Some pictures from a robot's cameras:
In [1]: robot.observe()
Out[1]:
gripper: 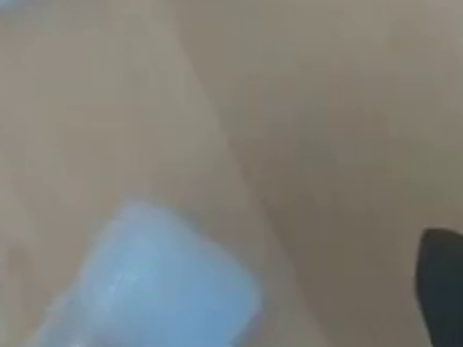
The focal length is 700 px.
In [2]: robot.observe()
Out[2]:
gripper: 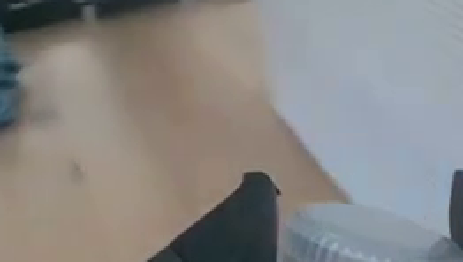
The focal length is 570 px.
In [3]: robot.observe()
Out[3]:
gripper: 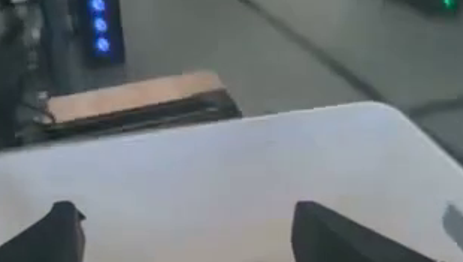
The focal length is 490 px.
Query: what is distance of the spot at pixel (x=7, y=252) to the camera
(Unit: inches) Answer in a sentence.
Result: The spot at pixel (x=7, y=252) sits about 2.9 in away.
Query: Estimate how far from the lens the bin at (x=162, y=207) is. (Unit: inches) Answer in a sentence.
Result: Its depth is about 18.4 in.
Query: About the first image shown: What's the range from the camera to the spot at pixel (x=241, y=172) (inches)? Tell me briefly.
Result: Close to 5.6 in.
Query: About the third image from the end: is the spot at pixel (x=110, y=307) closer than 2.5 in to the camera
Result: no
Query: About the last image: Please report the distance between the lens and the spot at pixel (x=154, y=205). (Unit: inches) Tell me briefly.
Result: Roughly 18.3 in from the viewpoint.
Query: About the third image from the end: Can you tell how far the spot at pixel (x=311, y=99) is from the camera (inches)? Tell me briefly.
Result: 5.5 in, roughly.
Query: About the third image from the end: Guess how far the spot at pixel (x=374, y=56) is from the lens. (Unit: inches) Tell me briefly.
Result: Close to 5.4 in.
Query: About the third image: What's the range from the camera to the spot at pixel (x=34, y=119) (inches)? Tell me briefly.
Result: Roughly 28.9 in.
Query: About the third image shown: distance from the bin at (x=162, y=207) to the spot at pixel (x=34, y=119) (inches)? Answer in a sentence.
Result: My estimate is 14.6 in.
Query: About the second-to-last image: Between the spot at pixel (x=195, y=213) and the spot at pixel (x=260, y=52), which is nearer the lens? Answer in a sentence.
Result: The spot at pixel (x=195, y=213) is closer to the camera.
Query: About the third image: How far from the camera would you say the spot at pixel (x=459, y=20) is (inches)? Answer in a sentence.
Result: Its depth is about 131.4 in.
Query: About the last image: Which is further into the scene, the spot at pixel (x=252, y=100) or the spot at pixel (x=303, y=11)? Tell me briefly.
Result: Farther: the spot at pixel (x=303, y=11)
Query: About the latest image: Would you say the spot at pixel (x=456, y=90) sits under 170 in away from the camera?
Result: yes
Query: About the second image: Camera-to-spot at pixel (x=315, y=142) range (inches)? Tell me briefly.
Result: Maybe 14.4 in.
